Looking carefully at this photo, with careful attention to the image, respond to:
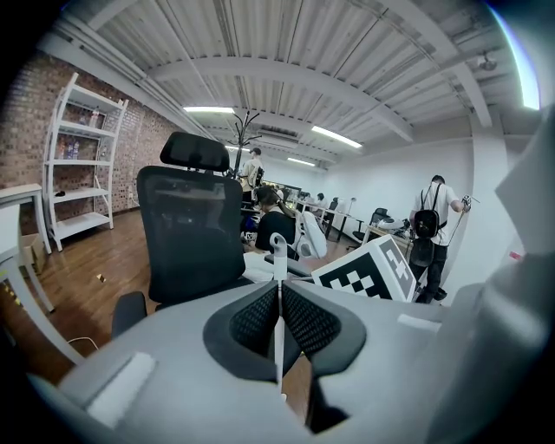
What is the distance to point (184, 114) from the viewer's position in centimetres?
244.9

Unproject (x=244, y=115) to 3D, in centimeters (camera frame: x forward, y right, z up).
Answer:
(291.5, -90.0, 278.6)

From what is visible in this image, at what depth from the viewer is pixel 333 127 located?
3.055m

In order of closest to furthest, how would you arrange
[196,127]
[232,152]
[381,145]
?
[381,145]
[196,127]
[232,152]

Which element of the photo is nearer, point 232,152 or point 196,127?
point 196,127

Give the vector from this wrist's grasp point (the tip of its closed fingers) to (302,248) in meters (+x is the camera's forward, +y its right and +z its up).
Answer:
(1.042, 0.206, -0.211)

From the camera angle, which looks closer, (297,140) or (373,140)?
(373,140)

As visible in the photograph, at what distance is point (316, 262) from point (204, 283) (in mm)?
1824

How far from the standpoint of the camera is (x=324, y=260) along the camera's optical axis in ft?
7.044

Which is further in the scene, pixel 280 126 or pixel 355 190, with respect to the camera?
pixel 355 190

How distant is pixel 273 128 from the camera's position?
379.9 cm

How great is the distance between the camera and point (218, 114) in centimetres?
298.8

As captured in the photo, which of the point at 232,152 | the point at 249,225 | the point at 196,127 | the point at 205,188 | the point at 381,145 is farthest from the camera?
the point at 232,152

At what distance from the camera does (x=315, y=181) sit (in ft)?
16.986

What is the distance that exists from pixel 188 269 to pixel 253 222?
1.120 m

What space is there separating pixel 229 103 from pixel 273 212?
3.564 m

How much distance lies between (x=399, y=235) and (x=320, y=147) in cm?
431.6

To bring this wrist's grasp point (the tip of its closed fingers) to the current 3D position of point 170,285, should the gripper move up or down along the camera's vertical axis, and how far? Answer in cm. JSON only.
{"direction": "down", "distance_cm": 21.6}

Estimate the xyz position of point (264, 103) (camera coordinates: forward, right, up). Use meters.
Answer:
(2.568, -0.353, 2.833)

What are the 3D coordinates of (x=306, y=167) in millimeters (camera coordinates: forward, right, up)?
(4995, 1128, 2076)

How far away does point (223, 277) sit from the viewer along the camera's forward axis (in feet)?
1.980

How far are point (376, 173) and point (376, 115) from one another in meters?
1.770

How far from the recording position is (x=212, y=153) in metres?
0.616

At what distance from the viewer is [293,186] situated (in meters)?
5.151

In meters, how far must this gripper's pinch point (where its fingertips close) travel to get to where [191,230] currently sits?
0.556

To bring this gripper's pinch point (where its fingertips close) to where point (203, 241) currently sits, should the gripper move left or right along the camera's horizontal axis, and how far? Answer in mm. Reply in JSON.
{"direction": "left", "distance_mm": 352}

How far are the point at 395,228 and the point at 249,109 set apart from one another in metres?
4.202
